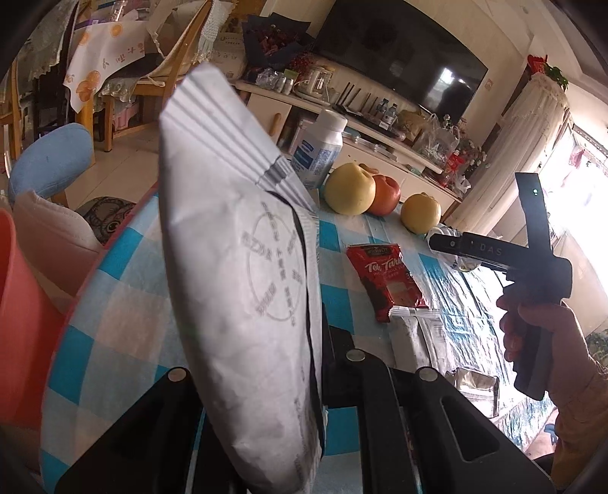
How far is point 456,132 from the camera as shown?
123.3cm

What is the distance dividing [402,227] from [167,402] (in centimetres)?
44.5

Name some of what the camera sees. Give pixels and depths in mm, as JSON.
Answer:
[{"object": "white pouch", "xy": [243, 266], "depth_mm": 48}]

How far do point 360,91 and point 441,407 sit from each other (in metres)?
1.73

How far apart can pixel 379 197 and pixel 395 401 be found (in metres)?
0.36

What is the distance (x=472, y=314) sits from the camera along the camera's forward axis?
1.054 feet

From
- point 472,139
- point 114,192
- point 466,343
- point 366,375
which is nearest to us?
point 366,375

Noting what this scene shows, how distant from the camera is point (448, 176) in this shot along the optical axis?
1438mm

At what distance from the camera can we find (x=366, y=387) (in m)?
0.06

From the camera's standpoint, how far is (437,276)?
35.4 centimetres

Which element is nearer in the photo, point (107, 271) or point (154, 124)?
point (107, 271)

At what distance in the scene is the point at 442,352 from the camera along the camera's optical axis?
0.21m

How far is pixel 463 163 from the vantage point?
4.604 feet

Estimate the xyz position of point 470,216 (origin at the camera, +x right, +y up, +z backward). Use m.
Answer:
(1.332, 0.283, -1.536)

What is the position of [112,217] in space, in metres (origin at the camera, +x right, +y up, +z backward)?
(-0.441, 0.077, -0.393)

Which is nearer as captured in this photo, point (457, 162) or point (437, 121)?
point (437, 121)

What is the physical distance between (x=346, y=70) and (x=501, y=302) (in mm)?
1593

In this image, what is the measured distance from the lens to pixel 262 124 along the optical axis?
3.851 feet
